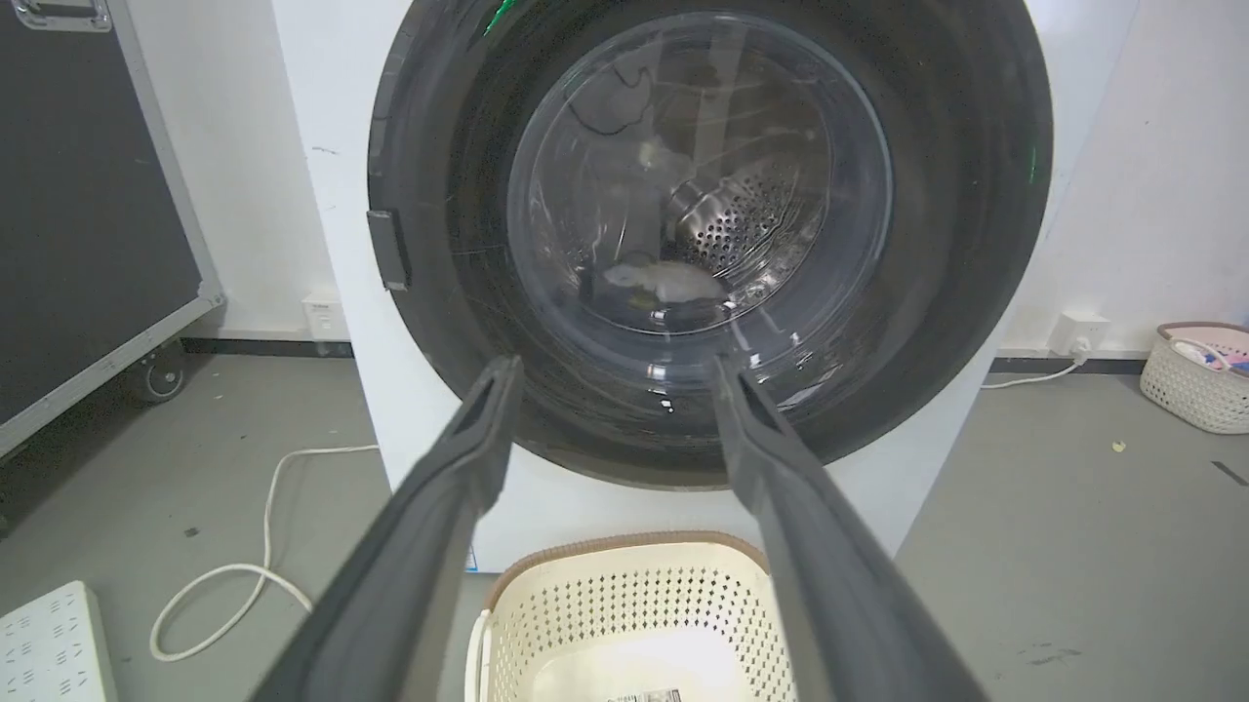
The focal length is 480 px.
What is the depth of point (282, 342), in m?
1.102
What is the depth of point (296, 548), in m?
0.670
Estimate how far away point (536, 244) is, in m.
0.419
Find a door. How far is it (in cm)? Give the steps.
Pixel: (976, 195)
Opposite edges: (373, 245), (1034, 245)
Apparent size = 1034 − 373 = 661 px
True size ≈ 48.9 cm
Distance from the camera = focal length × true size ÷ apparent size = 480 × 48.9 ÷ 661 = 35.5 cm
